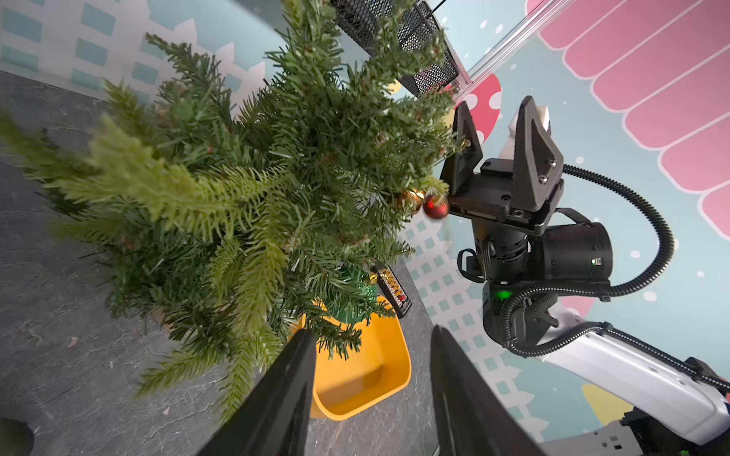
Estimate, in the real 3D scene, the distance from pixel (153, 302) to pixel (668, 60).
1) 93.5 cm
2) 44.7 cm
1) 93.5 cm
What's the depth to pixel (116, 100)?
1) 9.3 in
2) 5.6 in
2) 5.6 in
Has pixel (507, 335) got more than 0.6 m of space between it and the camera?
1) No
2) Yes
1) No
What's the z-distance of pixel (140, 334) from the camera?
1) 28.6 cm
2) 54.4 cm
1) 28.6 cm
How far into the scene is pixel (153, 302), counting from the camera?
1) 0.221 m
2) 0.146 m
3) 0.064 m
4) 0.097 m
2) 0.146 m
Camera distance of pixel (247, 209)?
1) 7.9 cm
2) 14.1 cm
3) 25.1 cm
2) 14.1 cm
